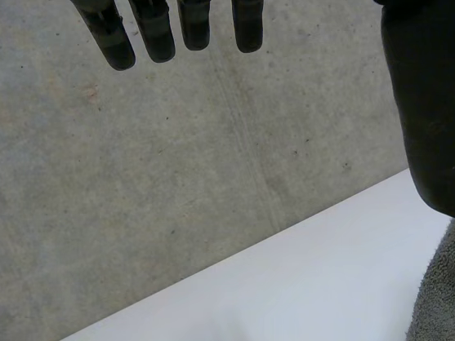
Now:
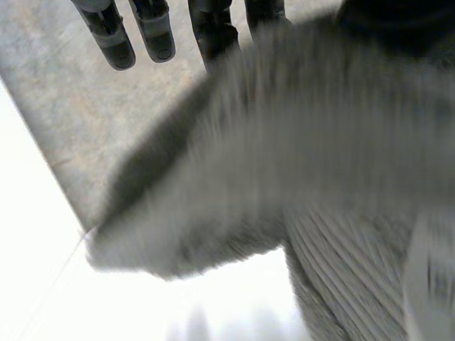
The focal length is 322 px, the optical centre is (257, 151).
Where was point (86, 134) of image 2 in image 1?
[9, 264]
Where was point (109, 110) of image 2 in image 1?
[35, 237]
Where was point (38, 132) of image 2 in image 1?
out of view
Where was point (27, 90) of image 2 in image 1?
out of view
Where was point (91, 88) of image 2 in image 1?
[16, 216]
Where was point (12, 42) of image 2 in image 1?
out of view
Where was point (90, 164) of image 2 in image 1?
[11, 296]
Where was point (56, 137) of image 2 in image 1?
out of view
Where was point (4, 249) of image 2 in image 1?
out of view
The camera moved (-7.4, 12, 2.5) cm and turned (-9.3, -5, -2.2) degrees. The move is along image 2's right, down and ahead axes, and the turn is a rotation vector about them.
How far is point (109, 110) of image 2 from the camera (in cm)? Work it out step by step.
In image 1: (35, 237)
Lens distortion: small
Corrected for the turn = (35, 237) rotated by (9.3, 5, 2.2) degrees = (77, 173)
Parallax in y = 173 - 110 = 63 px
Pixels from centre = 173 - 151 = 22 px
Depth = (focal length × move down - pixels from centre × move ahead) / parallax = (322 × 12 - 22 × 2.5) / 63 = (3864 - 55) / 63 = 3809 / 63 = 60.5 cm
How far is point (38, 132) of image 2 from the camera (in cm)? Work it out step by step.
In image 1: out of view, so can't triangulate
Estimated depth ≈ 57.7 cm
